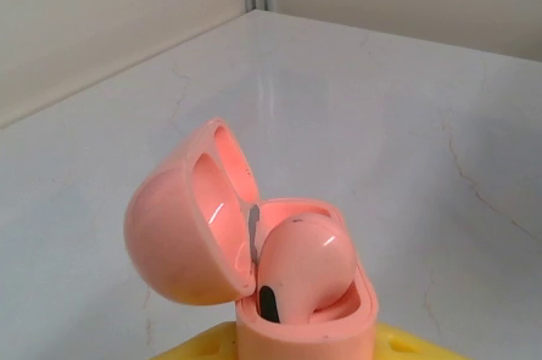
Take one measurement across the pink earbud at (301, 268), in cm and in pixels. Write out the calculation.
Real span: about 1.5 cm
Opposite edges: (257, 268), (355, 268)
Span in pixels = 355 - 257 = 98 px
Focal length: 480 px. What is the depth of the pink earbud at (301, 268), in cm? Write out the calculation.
Distance = focal length * real span / span in pixels = 480 * 1.5 / 98 = 7.3 cm
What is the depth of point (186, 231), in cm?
6.1
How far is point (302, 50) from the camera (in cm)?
62.0
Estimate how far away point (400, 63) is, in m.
0.58
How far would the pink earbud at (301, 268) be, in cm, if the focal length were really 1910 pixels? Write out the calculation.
Distance = focal length * real span / span in pixels = 1910 * 1.5 / 98 = 29.2 cm
